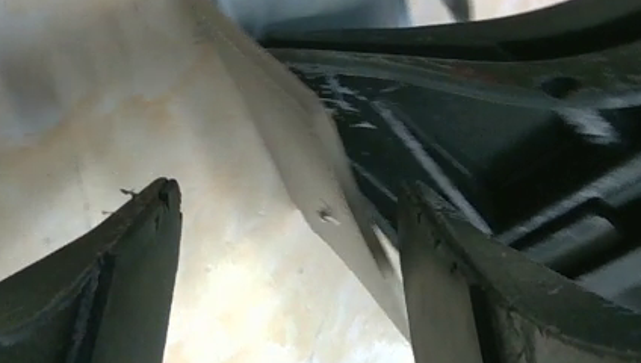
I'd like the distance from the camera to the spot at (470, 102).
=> ~16.6 cm
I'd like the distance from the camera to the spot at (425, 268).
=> ~12.2 cm
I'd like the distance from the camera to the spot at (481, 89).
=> ~15.9 cm
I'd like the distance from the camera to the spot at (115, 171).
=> ~16.4 cm
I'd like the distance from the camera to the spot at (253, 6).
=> ~18.0 cm
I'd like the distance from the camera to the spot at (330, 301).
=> ~28.0 cm
